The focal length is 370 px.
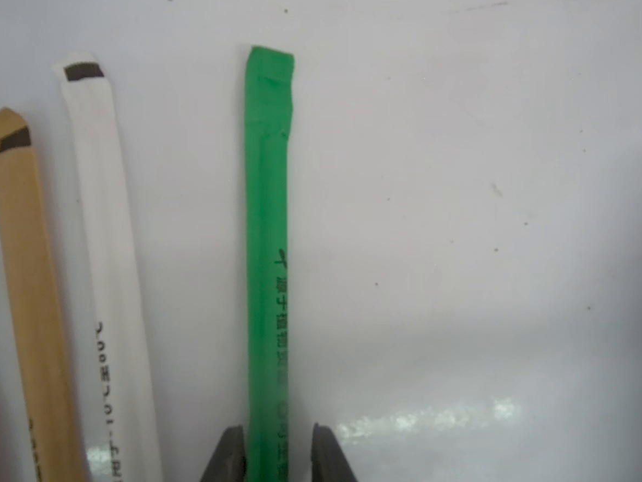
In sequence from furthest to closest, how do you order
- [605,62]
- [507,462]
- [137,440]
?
1. [605,62]
2. [507,462]
3. [137,440]

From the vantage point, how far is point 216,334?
0.319ft

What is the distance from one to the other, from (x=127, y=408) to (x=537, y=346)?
0.12 m

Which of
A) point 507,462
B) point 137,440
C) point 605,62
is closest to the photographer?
point 137,440

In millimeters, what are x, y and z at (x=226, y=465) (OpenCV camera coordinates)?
(-21, 45, 77)

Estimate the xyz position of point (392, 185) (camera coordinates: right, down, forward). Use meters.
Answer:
(0.021, -0.016, 0.114)

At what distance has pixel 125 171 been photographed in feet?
0.32

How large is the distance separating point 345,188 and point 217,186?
37mm

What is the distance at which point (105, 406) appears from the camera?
89mm

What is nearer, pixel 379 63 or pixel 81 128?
pixel 81 128

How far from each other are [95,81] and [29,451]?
0.09m

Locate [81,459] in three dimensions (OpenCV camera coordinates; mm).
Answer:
(-60, 51, 85)

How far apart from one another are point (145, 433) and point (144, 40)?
10.3cm

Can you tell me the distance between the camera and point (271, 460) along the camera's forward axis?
0.09 m

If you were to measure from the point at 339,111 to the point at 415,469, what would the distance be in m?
0.10

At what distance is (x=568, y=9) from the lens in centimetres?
13.6

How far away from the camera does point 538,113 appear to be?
5.01 inches

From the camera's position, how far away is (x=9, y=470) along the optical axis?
0.269 ft

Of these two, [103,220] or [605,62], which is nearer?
[103,220]

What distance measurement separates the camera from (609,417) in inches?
4.67

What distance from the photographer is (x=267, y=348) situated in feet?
0.31

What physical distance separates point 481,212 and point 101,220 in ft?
0.36
